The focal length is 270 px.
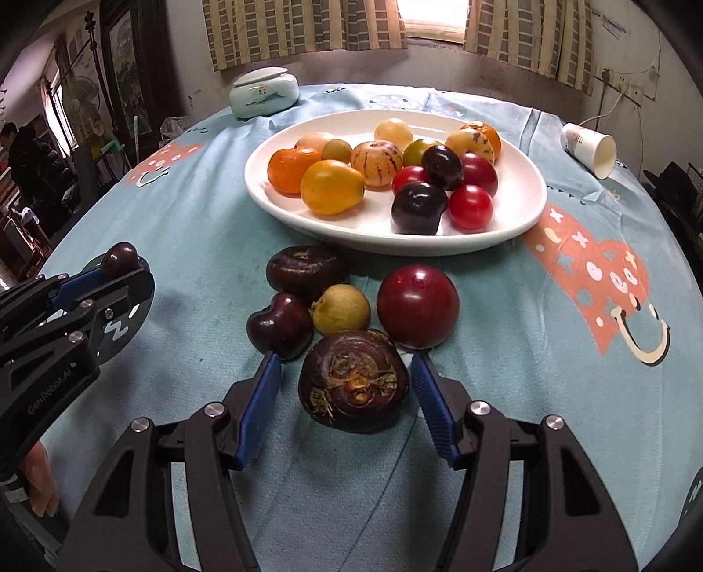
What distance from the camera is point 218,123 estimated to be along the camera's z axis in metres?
0.417

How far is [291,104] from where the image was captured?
1.397 ft

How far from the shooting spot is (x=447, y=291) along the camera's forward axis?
0.379 ft

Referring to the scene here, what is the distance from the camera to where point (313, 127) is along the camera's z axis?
0.873ft

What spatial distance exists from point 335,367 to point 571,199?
28.8 cm

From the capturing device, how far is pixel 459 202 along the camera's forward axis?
154mm

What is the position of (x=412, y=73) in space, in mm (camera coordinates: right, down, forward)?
(242, -802, 760)

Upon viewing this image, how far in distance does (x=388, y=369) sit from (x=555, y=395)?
94mm

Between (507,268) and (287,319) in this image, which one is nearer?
(287,319)

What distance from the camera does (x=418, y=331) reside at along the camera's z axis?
0.115 m

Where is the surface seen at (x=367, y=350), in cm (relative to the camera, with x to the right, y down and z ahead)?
(0.8, 2.5, 10.7)

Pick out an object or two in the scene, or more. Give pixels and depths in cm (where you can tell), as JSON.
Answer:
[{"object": "red plum", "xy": [418, 306], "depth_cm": 11.3}, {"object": "white oval plate", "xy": [519, 220]}, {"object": "paper cup", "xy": [591, 150]}, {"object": "dark cherry-like fruit", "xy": [279, 324], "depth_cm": 12.0}, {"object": "small yellow fruit", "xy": [341, 309], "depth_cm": 12.4}, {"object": "rough dark-brown fruit", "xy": [354, 379], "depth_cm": 10.1}]

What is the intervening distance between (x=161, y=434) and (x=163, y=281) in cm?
14.6

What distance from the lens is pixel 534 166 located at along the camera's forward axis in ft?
0.593

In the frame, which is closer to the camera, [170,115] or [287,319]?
[287,319]

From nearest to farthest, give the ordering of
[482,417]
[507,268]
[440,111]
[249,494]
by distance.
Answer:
[482,417], [249,494], [507,268], [440,111]

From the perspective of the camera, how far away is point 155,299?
16.3cm

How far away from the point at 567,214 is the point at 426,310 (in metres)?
0.203
